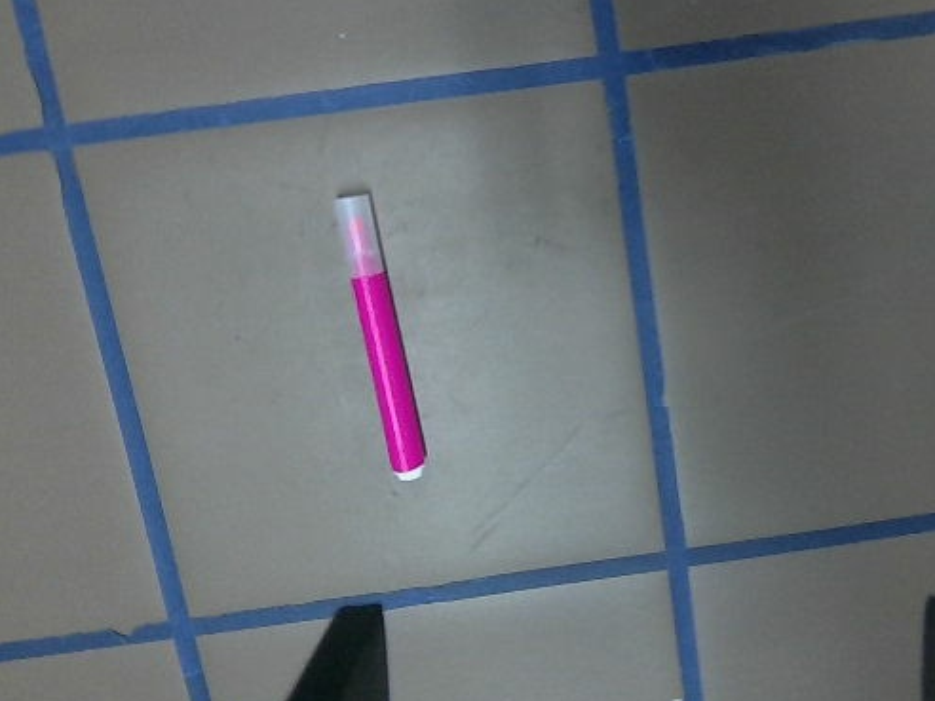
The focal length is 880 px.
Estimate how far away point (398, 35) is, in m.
0.38
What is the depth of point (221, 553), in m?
0.42
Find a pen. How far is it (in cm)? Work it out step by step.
Pixel: (354, 209)
Edges: (351, 195), (413, 479)
Span in the image = √((413 - 351)² + (479 - 195)²) = 291 px
True span ≈ 13.4 cm
Distance from the camera = focal length · true span / span in the image = 880 · 13.4 / 291 = 40.5 cm
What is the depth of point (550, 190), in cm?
39.5
